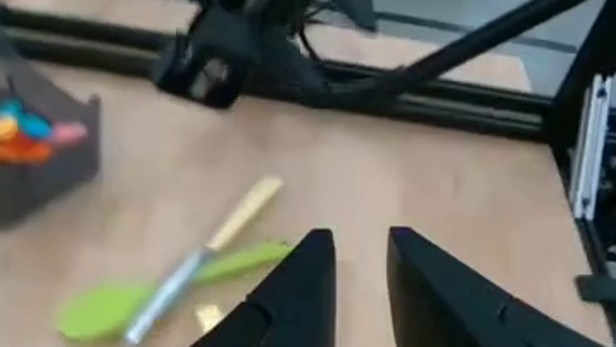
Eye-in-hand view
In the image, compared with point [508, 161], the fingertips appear lower.
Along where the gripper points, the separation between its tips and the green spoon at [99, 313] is 26.2 centimetres.
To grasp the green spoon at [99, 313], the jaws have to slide left.
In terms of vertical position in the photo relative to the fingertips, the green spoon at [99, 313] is further down.
